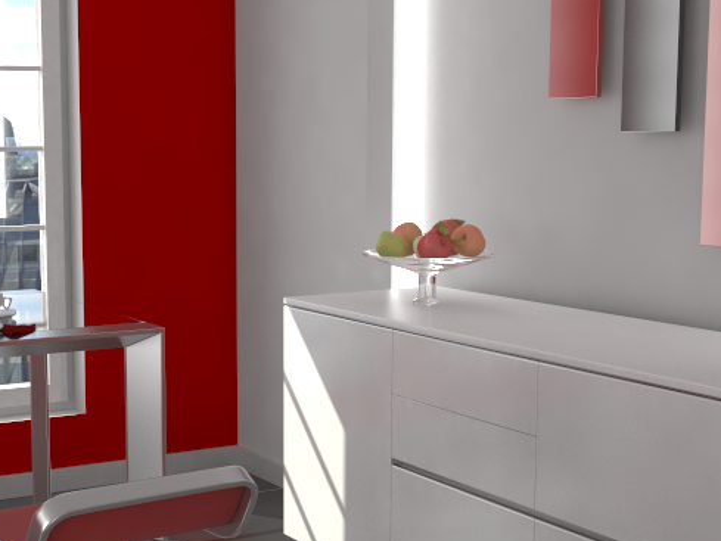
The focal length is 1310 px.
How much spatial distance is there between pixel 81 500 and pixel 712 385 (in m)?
1.42

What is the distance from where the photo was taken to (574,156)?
160 inches

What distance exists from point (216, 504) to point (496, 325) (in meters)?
1.60

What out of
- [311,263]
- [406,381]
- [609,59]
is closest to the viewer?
[406,381]

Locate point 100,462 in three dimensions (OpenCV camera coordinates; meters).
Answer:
(-1.04, 0.77, 5.17)

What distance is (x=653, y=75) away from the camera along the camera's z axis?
12.2ft

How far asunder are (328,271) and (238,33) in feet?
3.75

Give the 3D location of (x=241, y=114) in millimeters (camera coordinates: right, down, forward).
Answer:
(-489, -639, 5342)

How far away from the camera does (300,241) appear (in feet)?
16.4

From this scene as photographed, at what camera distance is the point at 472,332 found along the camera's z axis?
349 centimetres

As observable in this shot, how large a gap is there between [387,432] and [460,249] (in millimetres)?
612

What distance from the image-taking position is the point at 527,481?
10.7 ft

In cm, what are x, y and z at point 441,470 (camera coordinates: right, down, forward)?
(22, 54, 356)

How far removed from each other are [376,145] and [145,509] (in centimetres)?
271

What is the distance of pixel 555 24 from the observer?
4.02 m

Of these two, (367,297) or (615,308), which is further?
(367,297)

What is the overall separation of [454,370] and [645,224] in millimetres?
770

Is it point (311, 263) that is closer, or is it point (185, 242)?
point (311, 263)

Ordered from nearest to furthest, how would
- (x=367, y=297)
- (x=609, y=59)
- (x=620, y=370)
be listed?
(x=620, y=370) → (x=609, y=59) → (x=367, y=297)

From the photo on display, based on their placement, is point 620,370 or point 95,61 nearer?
point 620,370

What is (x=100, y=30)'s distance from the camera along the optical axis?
5.01 meters

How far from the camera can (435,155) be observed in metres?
4.63

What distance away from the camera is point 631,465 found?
2978 mm
